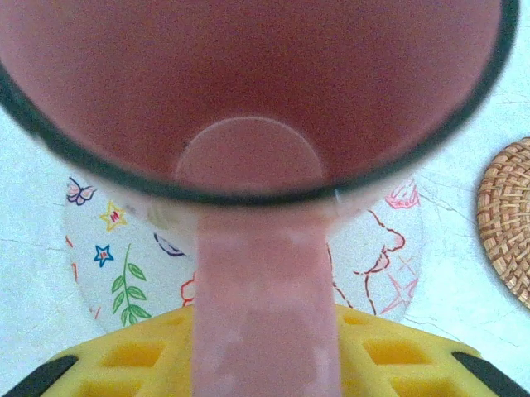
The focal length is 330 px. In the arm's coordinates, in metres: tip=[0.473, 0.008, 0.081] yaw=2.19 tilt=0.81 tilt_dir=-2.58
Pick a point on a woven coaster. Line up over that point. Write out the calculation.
Woven coaster: at (508, 215)
Where the gripper would land: (263, 322)
Gap right in the picture ≈ 0.127 m
Gap up in the picture ≈ 0.048 m
Picture right, in the arm's axes = (cos(yaw), sin(yaw)) = (cos(2.19), sin(2.19)) = (-0.580, 0.814)
Picture up, in the arm's axes = (-sin(yaw), cos(yaw)) = (-0.814, -0.580)
Move = gap right × picture right + gap up × picture up = 0.127 × (-0.580, 0.814) + 0.048 × (-0.814, -0.580) = (-0.113, 0.076) m
Goal = tip + move = (0.473, 0.008) + (-0.113, 0.076) = (0.360, 0.084) m
Distance to move = √((-0.113)² + 0.076²) = 0.136 m
Already lined up (within 0.02 m)? 0.136 ≥ 0.02, so no
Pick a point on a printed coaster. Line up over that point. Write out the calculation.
Printed coaster: at (124, 240)
Where the gripper would land: (263, 322)
Gap right in the picture ≈ -0.062 m
Gap up in the picture ≈ 0.037 m
Picture right, in the arm's axes = (cos(yaw), sin(yaw)) = (cos(2.19), sin(2.19)) = (-0.580, 0.814)
Picture up, in the arm's axes = (-sin(yaw), cos(yaw)) = (-0.814, -0.580)
Move = gap right × picture right + gap up × picture up = -0.062 × (-0.580, 0.814) + 0.037 × (-0.814, -0.580) = (0.006, -0.072) m
Goal = tip + move = (0.473, 0.008) + (0.006, -0.072) = (0.479, -0.064) m
Distance to move = √(0.006² + (-0.072)²) = 0.072 m
Already lined up (within 0.02 m)? 0.072 ≥ 0.02, so no
